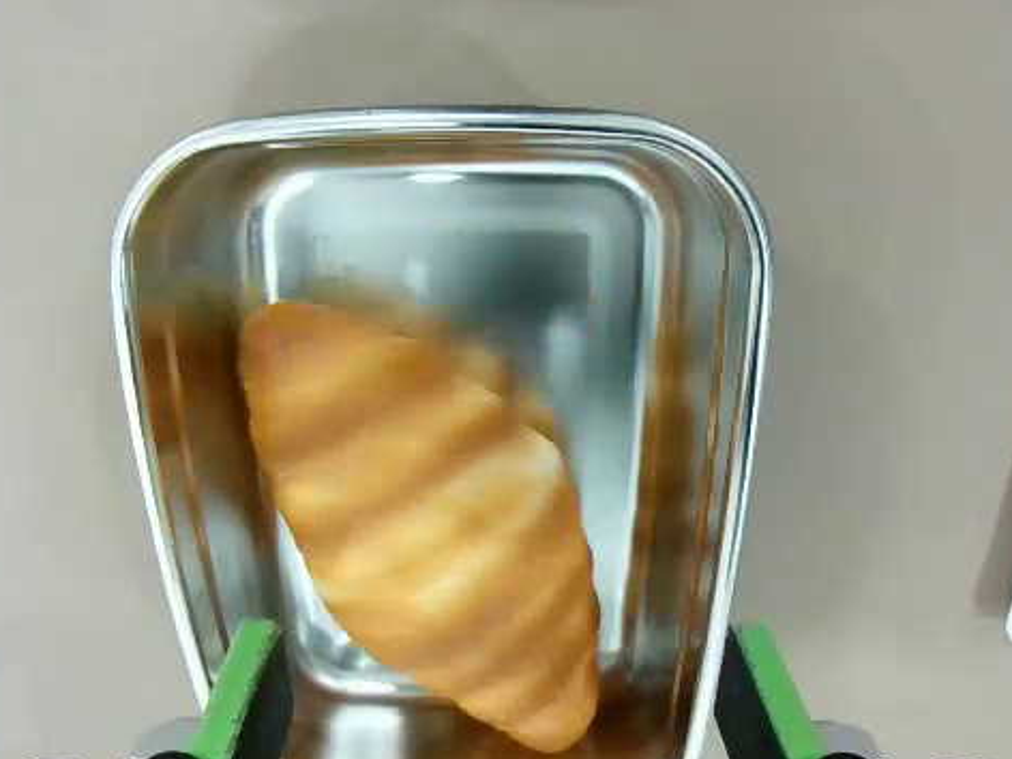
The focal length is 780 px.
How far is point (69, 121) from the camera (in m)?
0.179
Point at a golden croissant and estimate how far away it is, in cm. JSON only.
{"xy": [423, 513], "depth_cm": 17.6}
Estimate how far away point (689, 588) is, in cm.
18.4
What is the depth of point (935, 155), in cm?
18.2
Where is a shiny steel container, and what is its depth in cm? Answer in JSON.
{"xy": [723, 397], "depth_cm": 15.6}
